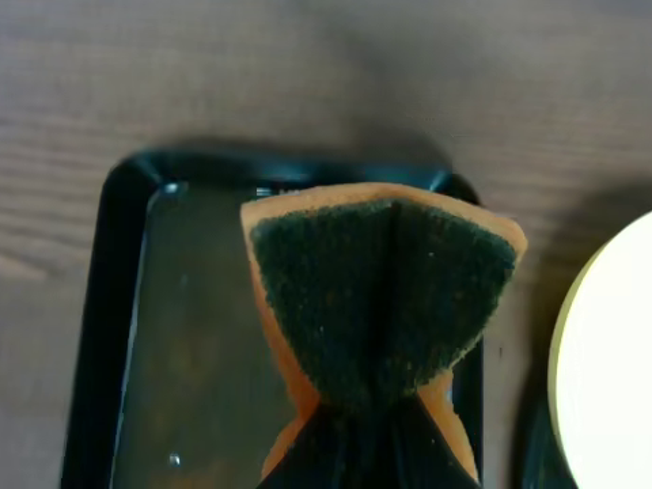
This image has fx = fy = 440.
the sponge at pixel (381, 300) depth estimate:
2.9 inches
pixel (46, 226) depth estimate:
10.2 inches
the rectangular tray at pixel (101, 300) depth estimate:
9.5 inches
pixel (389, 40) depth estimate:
10.9 inches
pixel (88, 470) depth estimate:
9.1 inches
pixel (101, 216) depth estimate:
9.7 inches
